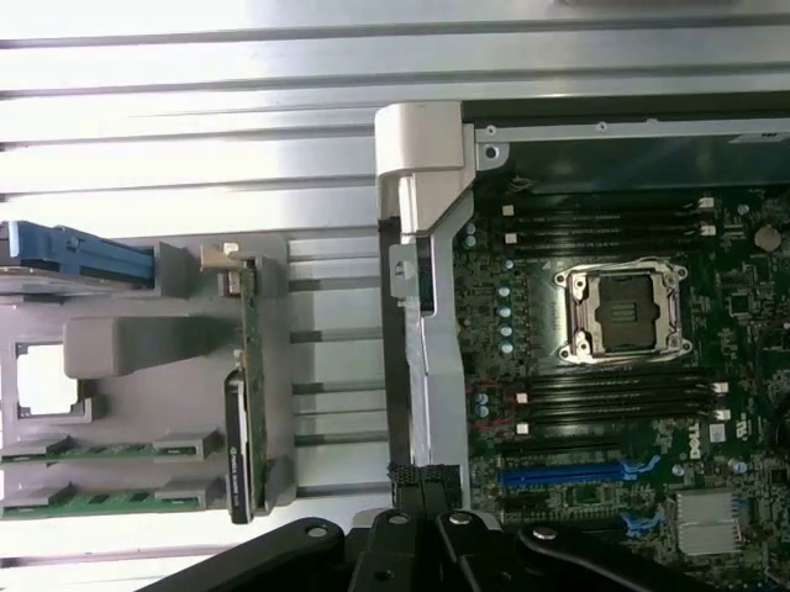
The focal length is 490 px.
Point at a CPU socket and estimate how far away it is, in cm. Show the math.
Pixel: (621, 312)
Edges: (567, 315), (679, 308)
Apparent size = sqrt((679 - 567)^2 + (315 - 308)^2) = 112 px
Physical size: about 8.5 cm
Distance = focal length * physical size / apparent size = 490 * 8.5 / 112 = 37.2 cm
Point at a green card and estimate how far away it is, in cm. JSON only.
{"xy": [247, 333], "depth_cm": 29.5}
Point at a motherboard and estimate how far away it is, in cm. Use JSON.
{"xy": [617, 370], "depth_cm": 36.2}
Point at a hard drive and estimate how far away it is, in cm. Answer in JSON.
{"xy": [74, 253], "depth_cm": 24.6}
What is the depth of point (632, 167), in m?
0.308
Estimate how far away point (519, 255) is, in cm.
36.2
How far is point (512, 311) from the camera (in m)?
0.361
